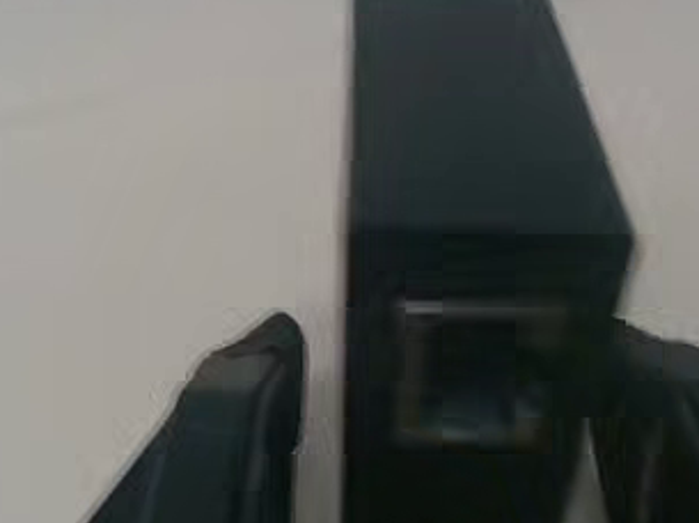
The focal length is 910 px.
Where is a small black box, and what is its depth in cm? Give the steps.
Position in the image: (473, 180)
Endpoints: (346, 306), (614, 313)
Size in the image = sqrt((614 - 346)^2 + (313 - 306)^2) = 268 px
Physical size: about 2.2 cm
Distance = focal length * physical size / size in the image = 910 * 2.2 / 268 = 7.5 cm
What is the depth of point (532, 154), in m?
0.078
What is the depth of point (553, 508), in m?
0.086
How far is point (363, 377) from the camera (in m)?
0.076
